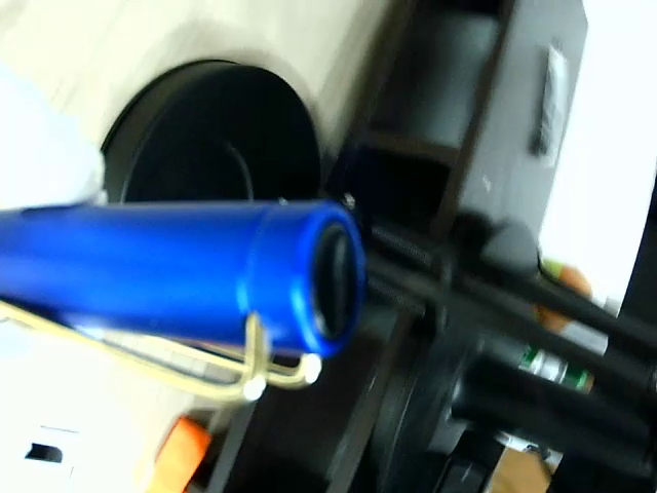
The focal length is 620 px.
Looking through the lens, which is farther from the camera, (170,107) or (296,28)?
(296,28)

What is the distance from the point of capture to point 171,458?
0.354m

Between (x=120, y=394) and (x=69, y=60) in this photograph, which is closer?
(x=69, y=60)

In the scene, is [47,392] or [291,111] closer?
[47,392]

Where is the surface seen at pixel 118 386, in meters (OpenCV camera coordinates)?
(-0.132, 0.070, 0.310)

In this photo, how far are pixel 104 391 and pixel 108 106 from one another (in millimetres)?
154

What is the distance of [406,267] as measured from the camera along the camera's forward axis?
0.302 m

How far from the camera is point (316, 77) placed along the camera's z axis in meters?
0.423

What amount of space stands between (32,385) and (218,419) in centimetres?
15.7

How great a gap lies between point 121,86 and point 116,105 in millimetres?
10

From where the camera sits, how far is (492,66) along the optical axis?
1.278 feet

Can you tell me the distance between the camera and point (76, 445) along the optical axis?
0.291 m

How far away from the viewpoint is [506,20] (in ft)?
1.301

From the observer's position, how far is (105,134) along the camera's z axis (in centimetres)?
28.9

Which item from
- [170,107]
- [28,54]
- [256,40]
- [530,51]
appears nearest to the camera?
[28,54]

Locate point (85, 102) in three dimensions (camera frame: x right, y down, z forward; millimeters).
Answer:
(-139, -81, 274)

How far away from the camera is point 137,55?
292 millimetres

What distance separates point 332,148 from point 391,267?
0.179 meters

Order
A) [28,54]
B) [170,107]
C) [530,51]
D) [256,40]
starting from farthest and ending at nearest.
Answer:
1. [530,51]
2. [256,40]
3. [170,107]
4. [28,54]

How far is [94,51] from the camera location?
269 mm

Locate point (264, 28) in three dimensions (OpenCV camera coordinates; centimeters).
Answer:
(-6.0, -15.0, 36.6)

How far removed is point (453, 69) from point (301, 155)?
19.6 centimetres

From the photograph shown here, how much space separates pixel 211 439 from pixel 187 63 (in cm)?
24.3
